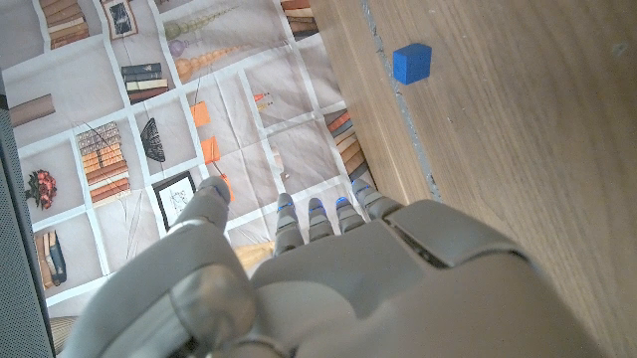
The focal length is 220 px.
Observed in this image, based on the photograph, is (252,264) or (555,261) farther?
(252,264)

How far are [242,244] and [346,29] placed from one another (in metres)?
0.454

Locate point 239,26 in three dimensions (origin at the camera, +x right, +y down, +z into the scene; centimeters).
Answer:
(-19.4, -37.9, 58.2)

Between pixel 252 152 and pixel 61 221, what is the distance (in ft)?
1.591

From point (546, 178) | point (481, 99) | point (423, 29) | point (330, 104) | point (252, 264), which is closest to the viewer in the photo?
point (546, 178)

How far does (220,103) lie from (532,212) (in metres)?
0.597

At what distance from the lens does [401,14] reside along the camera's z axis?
232mm

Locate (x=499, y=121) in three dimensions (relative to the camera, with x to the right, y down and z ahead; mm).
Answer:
(137, -42, 165)

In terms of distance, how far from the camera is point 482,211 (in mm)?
213

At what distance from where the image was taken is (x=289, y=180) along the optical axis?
52.5 centimetres

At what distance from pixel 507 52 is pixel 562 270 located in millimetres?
143

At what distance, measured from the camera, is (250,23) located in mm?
582

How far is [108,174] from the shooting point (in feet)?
1.792

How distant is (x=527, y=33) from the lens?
129 millimetres

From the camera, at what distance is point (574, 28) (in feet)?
0.359

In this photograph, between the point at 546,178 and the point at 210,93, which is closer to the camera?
the point at 546,178

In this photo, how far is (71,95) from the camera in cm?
57.1

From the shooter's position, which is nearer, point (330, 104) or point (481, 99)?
point (481, 99)

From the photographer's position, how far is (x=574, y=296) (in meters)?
0.154

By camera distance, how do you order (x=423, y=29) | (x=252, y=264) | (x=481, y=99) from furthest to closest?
(x=252, y=264)
(x=423, y=29)
(x=481, y=99)

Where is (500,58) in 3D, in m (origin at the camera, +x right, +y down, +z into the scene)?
(0.124, -0.077, 0.149)

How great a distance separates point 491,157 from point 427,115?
83 millimetres

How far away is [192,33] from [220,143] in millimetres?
287
